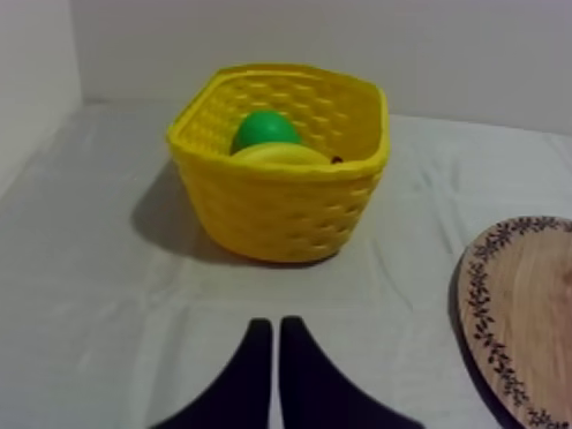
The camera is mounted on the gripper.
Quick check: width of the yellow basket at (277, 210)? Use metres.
I'd say 0.16 m.
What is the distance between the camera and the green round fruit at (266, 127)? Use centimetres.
The green round fruit at (266, 127) sits about 48 cm away.
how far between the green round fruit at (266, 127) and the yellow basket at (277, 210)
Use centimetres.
I'd say 16 cm.
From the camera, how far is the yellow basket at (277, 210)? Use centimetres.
34 cm, roughly.
